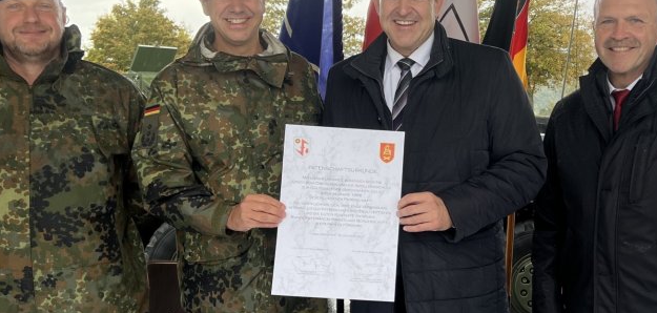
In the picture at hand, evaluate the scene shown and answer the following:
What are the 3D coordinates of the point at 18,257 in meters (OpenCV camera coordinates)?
(-1.12, 0.37, 2.57)

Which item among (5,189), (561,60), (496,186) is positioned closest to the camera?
(496,186)

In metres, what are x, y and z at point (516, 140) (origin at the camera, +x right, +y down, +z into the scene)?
(0.54, -0.05, 2.06)

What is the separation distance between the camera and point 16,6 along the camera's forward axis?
8.39 feet

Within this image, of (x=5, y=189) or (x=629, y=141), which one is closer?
(x=629, y=141)

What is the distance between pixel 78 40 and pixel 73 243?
0.76 m

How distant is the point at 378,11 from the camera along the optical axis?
220 cm

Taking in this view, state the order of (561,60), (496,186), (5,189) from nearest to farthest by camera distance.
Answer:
(496,186) → (5,189) → (561,60)

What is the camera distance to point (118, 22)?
2474cm

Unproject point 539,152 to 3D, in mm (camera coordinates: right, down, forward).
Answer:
(619, -11, 2088)

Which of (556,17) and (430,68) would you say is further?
(556,17)

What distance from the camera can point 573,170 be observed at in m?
2.20

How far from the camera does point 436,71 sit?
2.07 meters

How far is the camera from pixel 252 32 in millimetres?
2363

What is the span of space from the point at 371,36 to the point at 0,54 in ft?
7.24

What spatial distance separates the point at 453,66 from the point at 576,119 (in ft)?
1.48

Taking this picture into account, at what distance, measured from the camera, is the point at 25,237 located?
8.44 feet

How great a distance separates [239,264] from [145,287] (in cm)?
69

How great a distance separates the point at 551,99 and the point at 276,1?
34.8 ft

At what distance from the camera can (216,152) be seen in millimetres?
2308

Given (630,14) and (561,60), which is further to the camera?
(561,60)

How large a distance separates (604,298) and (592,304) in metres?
0.07

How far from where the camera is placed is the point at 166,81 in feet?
7.60
